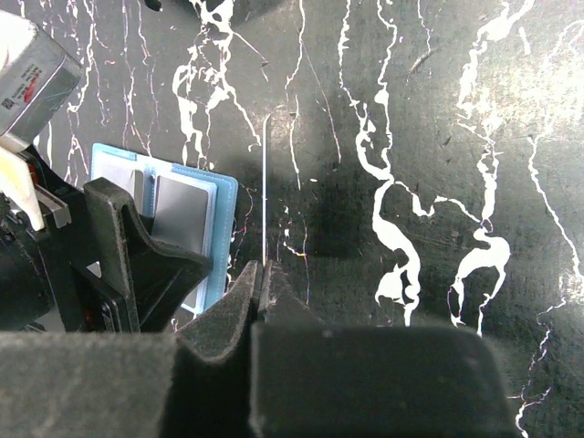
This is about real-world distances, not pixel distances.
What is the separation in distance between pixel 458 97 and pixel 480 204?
0.05m

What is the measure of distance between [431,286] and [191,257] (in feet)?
0.46

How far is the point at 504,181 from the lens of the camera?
0.17 metres

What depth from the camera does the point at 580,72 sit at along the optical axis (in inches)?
6.16

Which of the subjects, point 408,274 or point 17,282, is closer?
point 17,282

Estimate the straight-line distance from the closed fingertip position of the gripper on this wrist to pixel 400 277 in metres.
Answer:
0.09

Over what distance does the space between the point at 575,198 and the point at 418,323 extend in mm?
89

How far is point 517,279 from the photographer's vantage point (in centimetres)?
17.5

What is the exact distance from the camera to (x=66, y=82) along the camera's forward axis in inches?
5.81

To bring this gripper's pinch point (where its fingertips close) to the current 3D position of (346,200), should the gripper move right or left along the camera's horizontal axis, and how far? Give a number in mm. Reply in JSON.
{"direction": "right", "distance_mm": 40}

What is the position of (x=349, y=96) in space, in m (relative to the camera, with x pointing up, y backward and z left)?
(0.065, -0.209, -0.030)

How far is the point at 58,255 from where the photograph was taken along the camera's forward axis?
6.41 inches

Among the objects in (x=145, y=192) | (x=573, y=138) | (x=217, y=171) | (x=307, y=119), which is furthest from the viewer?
(x=145, y=192)

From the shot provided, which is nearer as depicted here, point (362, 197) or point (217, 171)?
point (362, 197)

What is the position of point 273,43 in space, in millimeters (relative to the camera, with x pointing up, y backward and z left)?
(103, -232, 11)

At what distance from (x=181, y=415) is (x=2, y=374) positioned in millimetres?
17

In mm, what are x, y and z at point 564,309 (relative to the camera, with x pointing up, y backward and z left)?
(-38, -167, -115)

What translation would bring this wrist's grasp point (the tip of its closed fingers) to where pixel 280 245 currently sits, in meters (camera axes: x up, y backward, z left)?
(0.003, -0.094, -0.004)

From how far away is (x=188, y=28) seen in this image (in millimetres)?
267

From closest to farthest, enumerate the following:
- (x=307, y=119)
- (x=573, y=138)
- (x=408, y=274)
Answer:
(x=573, y=138), (x=408, y=274), (x=307, y=119)

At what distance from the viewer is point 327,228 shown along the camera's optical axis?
224 millimetres

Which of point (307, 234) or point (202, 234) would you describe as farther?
point (202, 234)

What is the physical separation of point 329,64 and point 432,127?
66mm

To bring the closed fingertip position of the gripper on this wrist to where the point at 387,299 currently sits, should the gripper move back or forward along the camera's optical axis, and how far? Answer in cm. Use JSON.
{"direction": "forward", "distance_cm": 6.0}

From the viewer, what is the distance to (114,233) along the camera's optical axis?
0.16 metres

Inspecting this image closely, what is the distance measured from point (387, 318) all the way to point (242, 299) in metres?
0.13

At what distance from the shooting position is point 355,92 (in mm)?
208
